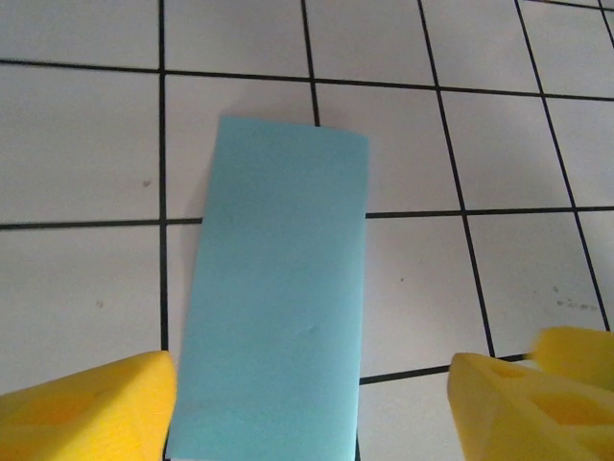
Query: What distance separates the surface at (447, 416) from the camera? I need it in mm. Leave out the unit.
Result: 226
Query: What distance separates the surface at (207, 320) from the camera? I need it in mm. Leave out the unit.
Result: 209
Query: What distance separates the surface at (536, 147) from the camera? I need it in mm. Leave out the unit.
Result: 298
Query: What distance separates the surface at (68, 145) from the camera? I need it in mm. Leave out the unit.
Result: 216
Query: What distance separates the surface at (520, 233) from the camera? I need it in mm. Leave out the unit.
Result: 273
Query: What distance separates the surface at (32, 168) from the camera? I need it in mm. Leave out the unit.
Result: 208
